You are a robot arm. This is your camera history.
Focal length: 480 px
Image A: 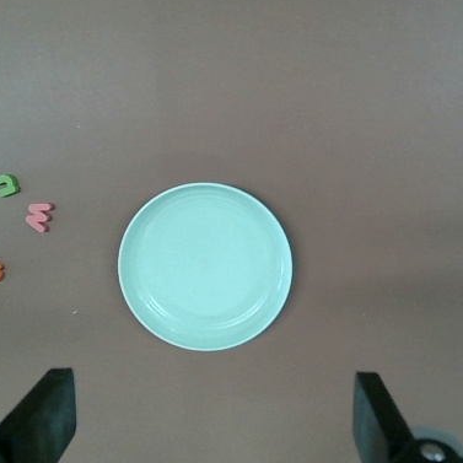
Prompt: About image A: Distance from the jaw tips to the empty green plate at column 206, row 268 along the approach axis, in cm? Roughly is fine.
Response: 39 cm.

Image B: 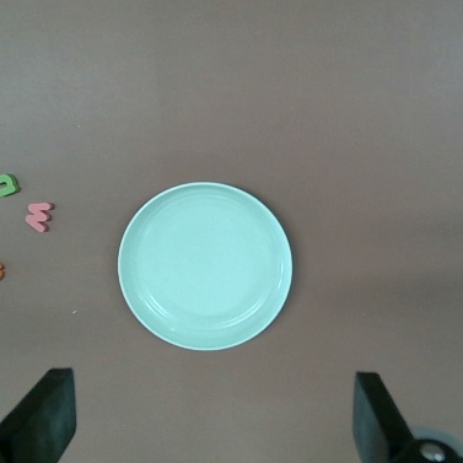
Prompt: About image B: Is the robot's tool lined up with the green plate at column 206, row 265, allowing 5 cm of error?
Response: No.

